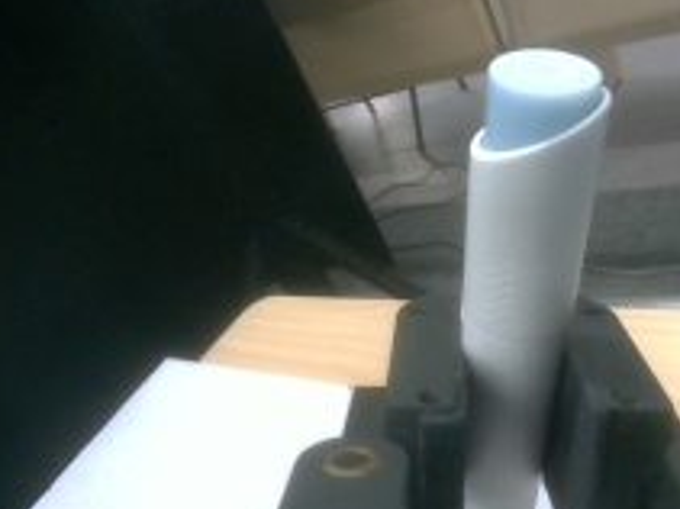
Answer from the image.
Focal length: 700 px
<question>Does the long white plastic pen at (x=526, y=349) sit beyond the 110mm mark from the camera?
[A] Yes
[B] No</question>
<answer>B</answer>
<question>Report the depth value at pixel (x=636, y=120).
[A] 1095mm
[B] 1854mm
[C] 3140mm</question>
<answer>B</answer>
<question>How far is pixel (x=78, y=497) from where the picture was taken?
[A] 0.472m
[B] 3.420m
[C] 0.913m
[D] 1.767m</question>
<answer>A</answer>
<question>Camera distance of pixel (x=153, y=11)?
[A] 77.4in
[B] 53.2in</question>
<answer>B</answer>
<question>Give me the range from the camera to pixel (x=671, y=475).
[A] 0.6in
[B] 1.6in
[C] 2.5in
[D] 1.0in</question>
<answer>C</answer>
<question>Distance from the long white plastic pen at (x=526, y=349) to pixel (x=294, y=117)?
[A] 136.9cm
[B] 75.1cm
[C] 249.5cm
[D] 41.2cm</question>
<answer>A</answer>
